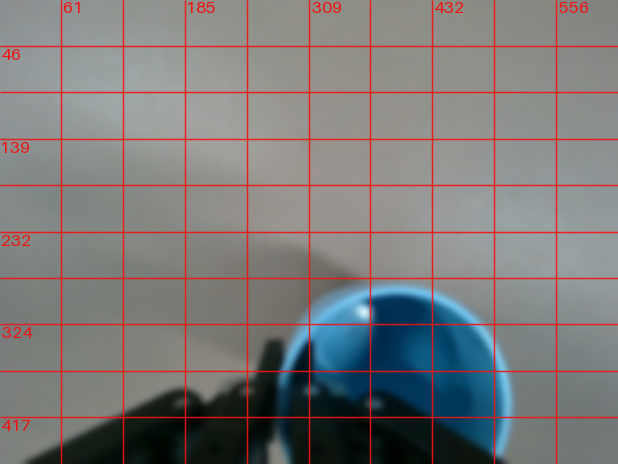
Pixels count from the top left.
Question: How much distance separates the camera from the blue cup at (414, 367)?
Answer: I'd say 182 millimeters.

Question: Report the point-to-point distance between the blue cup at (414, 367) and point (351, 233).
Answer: It comes to 80 millimeters.

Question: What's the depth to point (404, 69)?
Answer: Close to 210 millimeters.

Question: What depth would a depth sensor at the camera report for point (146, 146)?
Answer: The camera is 221 millimeters from point (146, 146).

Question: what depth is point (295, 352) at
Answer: Maybe 128 millimeters.

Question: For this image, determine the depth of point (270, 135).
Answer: Point (270, 135) sits about 217 millimeters away.

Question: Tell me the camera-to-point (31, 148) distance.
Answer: Roughly 224 millimeters from the viewpoint.

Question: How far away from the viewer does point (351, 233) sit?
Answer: Close to 219 millimeters.

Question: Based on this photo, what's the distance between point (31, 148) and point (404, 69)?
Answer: Best guess: 226 millimeters.

